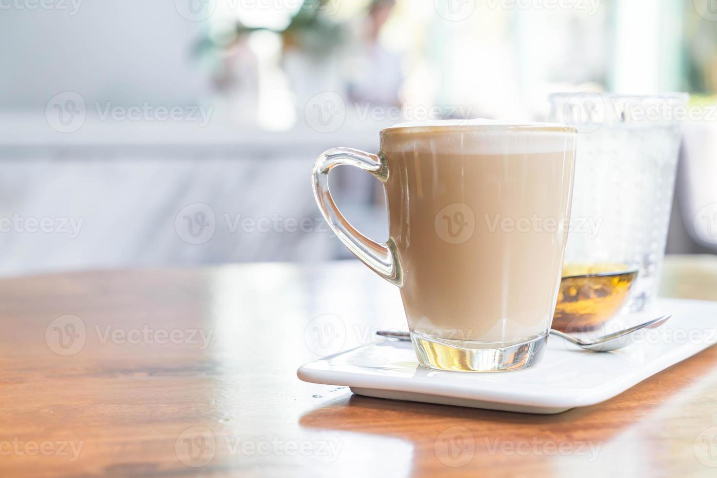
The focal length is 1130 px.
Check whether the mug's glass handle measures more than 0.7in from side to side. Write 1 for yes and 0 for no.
1
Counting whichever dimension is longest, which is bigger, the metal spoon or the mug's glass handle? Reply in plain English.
The metal spoon.
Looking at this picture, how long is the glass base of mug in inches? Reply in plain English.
I'd put the glass base of mug at 2.0in.
